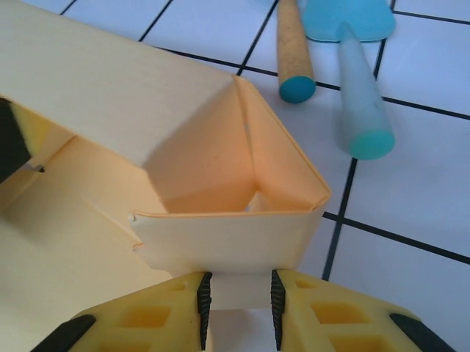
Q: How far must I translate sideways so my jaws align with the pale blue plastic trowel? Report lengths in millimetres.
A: 88 millimetres right, approximately.
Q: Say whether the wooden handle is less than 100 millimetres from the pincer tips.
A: no
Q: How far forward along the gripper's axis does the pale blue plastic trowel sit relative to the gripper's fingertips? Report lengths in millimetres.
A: Approximately 199 millimetres.
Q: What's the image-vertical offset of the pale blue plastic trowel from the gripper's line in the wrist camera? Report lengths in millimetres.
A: I'd say 82 millimetres up.
